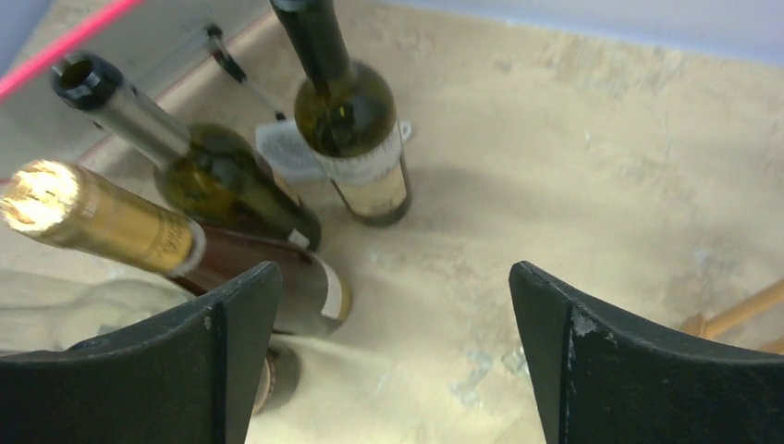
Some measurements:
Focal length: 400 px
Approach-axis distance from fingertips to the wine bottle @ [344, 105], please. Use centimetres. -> 14.3 cm.
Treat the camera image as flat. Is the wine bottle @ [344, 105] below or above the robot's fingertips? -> Above.
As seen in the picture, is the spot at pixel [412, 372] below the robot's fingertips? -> Yes.
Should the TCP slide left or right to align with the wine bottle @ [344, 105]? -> Left.
